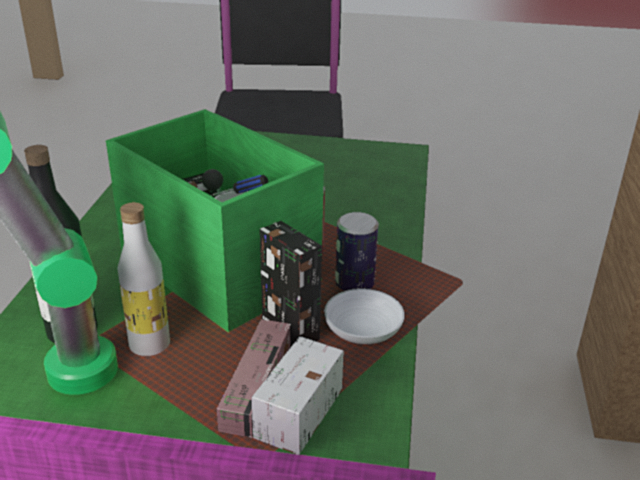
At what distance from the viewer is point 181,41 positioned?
4.726m

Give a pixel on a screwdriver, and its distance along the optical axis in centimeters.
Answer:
[247, 185], 114.3 centimeters

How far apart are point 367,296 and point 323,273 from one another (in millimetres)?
123

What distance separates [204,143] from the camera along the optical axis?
1344 millimetres

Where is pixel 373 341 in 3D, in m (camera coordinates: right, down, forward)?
(0.078, 0.149, 1.092)

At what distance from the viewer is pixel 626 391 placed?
182.7 centimetres

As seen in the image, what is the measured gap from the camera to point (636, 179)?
1.767 metres

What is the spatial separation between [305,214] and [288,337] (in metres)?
0.197

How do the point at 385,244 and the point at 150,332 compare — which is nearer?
the point at 150,332

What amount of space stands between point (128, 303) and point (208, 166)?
398mm

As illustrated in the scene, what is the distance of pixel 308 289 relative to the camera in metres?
1.060

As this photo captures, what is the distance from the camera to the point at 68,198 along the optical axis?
9.705 ft

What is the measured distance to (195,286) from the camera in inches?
45.82

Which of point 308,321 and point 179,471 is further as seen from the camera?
point 308,321

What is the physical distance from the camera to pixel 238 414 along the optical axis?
94.2 cm

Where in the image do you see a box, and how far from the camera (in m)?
(291, 280), 1.056 m

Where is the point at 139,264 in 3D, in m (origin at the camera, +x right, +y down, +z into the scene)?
(-0.246, 0.033, 1.016)

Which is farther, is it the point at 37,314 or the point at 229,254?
the point at 37,314

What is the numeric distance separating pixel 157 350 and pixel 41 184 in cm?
28.9
